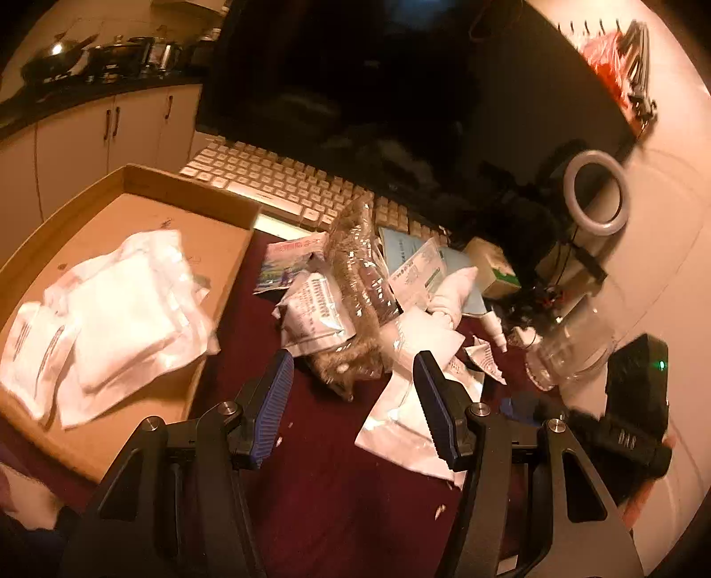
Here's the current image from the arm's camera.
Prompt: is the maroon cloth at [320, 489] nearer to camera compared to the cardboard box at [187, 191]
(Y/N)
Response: Y.

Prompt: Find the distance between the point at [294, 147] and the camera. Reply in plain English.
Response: The distance from the camera to the point at [294, 147] is 0.380 metres.

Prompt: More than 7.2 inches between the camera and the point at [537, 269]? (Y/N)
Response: Y.

